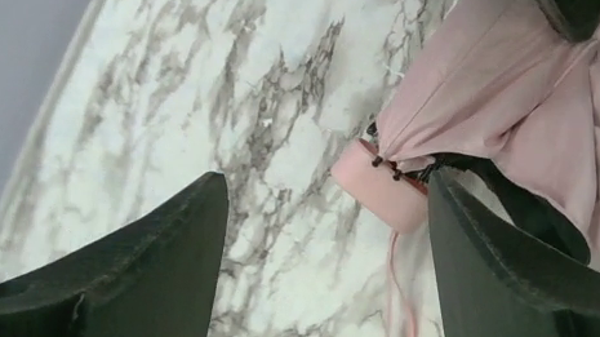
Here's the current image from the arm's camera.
range to the pink fabric at [510, 94] from gripper tips: 5.4 inches
